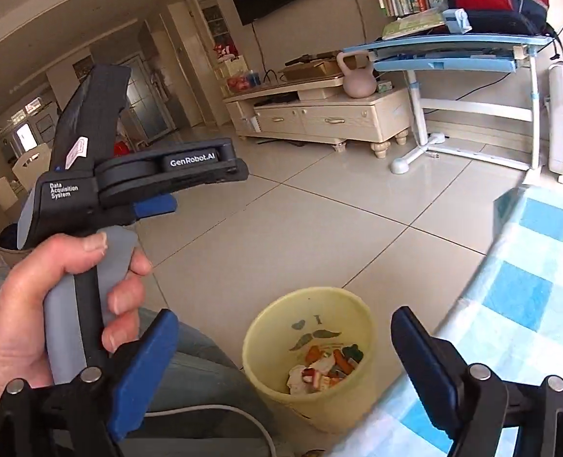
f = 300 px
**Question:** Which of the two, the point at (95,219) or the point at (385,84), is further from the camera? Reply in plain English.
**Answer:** Of the two, the point at (95,219) and the point at (385,84), the farther is the point at (385,84).

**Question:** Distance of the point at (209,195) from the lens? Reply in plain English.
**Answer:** The point at (209,195) appears at a camera distance of 70.4 inches.

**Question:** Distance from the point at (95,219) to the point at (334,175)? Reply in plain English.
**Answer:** The point at (95,219) lies at a distance from the point at (334,175) of about 54.4 inches.

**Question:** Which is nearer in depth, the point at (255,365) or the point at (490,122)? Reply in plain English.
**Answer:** Of the point at (255,365) and the point at (490,122), the camera is closer to the point at (255,365).

